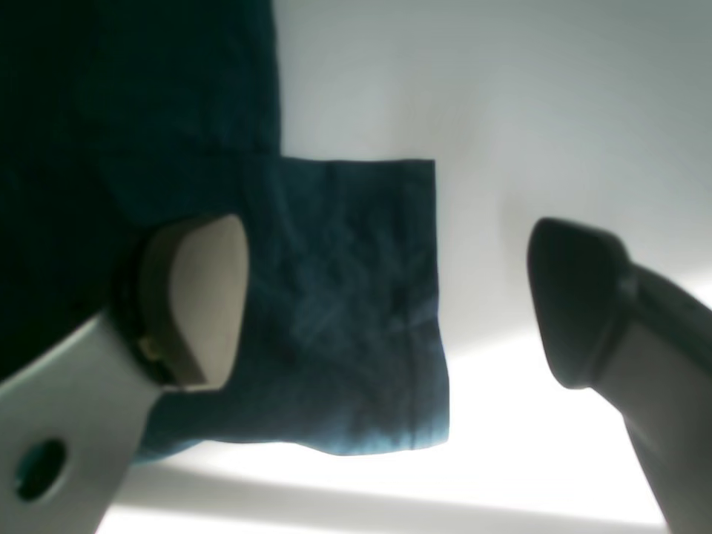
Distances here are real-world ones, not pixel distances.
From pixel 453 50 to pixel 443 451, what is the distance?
0.630 ft

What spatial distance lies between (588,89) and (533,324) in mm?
120

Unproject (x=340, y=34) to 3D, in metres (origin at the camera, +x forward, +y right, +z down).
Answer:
(0.208, -0.007, -0.118)

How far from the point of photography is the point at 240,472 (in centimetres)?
18.0

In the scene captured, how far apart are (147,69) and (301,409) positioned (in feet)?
0.572

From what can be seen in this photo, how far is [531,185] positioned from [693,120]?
88 millimetres

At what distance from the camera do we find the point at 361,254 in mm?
185

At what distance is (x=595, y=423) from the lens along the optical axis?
0.557ft

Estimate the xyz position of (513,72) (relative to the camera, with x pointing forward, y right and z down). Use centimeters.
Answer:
(19.7, 7.9, -9.7)

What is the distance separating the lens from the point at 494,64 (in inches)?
7.82

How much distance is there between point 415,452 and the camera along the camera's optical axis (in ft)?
0.572

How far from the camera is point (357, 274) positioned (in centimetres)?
18.4

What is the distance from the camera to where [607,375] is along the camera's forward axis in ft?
0.235

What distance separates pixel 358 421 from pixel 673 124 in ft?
0.674

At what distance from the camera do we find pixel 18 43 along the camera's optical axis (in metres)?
0.211

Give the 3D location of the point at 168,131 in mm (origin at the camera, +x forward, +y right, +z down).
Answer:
(174, -77, -56)

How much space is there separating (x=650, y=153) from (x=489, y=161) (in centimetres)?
7.8

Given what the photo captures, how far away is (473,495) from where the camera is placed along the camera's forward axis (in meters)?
0.170
